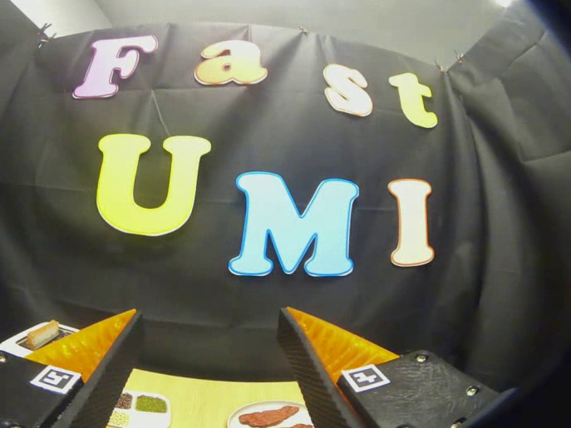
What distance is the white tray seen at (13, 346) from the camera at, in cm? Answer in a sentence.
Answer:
The distance from the camera to the white tray seen at (13, 346) is 26.3 cm.
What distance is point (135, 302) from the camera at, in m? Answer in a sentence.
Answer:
The estimated depth of point (135, 302) from the camera is 0.601 m.
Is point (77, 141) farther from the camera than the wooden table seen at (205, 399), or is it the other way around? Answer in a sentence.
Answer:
From the camera's viewpoint, the farther of point (77, 141) and the wooden table seen at (205, 399) is point (77, 141).
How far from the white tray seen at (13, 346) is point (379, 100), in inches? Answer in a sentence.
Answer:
The distance from point (379, 100) to the white tray seen at (13, 346) is 50.3 in.
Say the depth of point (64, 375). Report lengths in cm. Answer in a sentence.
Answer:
Relative to the camera, point (64, 375) sits at a depth of 5.2 cm.
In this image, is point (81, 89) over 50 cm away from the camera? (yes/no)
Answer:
yes
